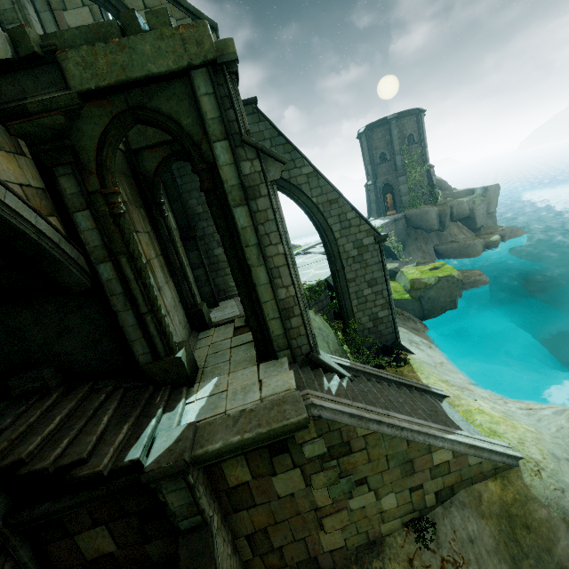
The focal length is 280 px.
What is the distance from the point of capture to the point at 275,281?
736 centimetres

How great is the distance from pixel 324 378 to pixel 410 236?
26.4 metres

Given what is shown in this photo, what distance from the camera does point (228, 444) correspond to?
5203 mm

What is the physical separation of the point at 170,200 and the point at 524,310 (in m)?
25.5

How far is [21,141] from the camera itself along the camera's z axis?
6.15 metres

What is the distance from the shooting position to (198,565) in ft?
16.1

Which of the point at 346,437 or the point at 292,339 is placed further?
the point at 292,339

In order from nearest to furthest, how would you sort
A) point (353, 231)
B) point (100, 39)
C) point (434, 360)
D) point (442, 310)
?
point (100, 39) → point (353, 231) → point (434, 360) → point (442, 310)

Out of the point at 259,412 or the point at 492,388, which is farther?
the point at 492,388

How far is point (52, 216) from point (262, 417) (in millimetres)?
6403

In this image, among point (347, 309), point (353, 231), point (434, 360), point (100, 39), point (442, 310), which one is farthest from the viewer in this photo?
point (442, 310)

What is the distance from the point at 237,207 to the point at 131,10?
4.23 metres

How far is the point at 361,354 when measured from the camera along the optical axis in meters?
12.8

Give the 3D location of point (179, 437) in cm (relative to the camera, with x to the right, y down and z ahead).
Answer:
(-200, 291, 540)

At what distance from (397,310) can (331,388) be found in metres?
11.1

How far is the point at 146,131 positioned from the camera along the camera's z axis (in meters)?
9.58

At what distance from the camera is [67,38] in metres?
5.61

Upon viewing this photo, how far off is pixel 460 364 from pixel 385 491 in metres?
9.11

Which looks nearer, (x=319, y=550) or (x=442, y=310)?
(x=319, y=550)

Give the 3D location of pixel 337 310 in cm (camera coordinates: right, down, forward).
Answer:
(241, 120, 1297)

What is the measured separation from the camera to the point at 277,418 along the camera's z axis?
215 inches

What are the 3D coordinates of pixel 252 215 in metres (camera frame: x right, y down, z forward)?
(-0.76, -1.66, 6.84)

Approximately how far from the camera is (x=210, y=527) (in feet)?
17.0
